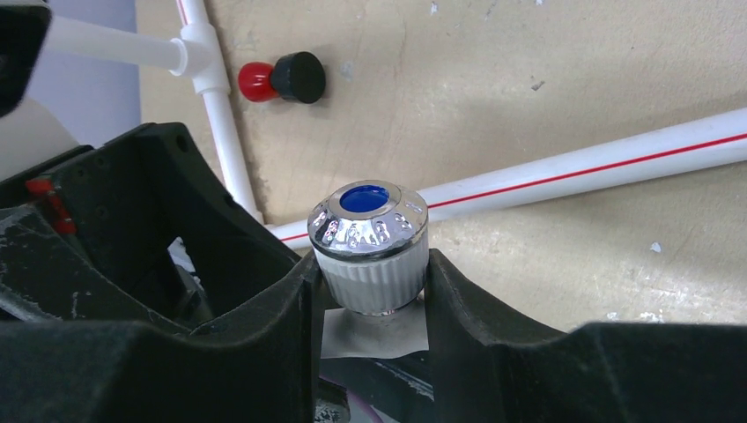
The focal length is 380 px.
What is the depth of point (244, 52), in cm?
37.6
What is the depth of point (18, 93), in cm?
12.4
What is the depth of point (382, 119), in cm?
30.6
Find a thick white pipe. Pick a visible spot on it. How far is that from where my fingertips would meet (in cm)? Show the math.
Where the fingertips would meet: pixel (376, 257), depth ≈ 15.0 cm
Thick white pipe: pixel (693, 145), depth ≈ 18.6 cm
Ahead = object depth - fingertip depth = 18.6 - 15.0 = 3.6 cm
Right of the fingertips ≈ 15.5 cm
Down from the fingertips ≈ -5.1 cm
Straight-line distance = √(ahead² + right² + down²) = √(3.6² + 15.5² + (-5.1)²) = 16.7 cm
